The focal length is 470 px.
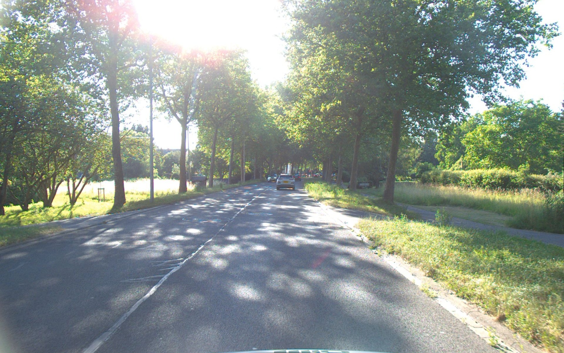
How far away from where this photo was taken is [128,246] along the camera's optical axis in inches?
392

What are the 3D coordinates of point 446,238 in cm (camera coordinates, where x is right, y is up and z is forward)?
(323, -125, 959)

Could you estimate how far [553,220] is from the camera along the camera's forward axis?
22.8 metres

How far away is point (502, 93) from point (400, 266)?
68.4ft

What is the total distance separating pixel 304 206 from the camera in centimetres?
2299

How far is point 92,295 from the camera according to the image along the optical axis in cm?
597

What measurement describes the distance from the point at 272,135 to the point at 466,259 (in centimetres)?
6745

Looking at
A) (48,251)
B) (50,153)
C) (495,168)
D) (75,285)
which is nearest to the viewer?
(75,285)

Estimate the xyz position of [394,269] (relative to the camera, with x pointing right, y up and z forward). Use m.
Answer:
(1.79, -1.51, 7.87)

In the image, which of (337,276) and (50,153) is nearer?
(337,276)

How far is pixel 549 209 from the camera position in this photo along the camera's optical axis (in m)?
23.1

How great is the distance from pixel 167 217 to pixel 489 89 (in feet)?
56.5

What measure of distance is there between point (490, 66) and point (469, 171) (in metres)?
24.5

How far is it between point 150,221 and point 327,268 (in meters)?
8.83

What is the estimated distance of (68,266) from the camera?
25.6 ft

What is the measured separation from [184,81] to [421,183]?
36786 millimetres

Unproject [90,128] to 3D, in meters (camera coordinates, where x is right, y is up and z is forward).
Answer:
(-12.97, 2.80, 31.30)

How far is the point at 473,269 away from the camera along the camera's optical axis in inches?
270

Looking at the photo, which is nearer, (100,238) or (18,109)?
(100,238)

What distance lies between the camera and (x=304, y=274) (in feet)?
24.3

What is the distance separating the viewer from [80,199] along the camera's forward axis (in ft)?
155

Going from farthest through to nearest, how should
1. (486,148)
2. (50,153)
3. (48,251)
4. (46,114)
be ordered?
(486,148), (50,153), (46,114), (48,251)

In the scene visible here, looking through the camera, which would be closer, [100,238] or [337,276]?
[337,276]
